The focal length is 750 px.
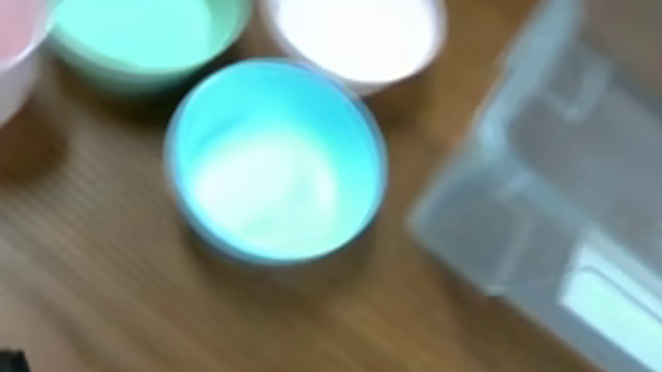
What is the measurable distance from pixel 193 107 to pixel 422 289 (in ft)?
0.58

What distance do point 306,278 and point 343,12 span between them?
19.7 centimetres

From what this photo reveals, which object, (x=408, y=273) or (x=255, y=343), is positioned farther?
(x=408, y=273)

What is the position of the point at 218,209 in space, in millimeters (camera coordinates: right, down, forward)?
(-63, 12, 440)

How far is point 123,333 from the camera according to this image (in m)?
0.40

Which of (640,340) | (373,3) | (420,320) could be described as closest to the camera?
(420,320)

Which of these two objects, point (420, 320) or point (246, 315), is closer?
point (246, 315)

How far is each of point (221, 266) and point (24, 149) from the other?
0.406 ft

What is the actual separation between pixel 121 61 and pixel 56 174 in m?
0.08

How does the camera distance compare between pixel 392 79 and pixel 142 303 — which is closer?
pixel 142 303

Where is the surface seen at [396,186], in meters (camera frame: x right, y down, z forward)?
(0.044, -0.001, 0.491)

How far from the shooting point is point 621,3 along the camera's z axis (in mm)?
540

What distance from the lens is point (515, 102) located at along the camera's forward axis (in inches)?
14.78

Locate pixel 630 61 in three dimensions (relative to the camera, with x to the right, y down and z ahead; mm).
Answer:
(239, -99, 575)

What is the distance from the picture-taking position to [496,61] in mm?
565

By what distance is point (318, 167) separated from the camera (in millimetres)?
465

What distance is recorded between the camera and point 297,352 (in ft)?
1.41

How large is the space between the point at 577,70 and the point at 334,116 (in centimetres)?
24.0

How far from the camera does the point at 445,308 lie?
1.541 feet

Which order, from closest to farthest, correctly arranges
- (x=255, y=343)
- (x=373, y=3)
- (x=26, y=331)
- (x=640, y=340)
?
(x=26, y=331) < (x=255, y=343) < (x=640, y=340) < (x=373, y=3)

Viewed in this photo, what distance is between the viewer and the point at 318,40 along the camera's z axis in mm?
514

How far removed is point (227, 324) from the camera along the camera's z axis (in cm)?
42.2

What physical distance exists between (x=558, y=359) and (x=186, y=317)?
0.24 metres
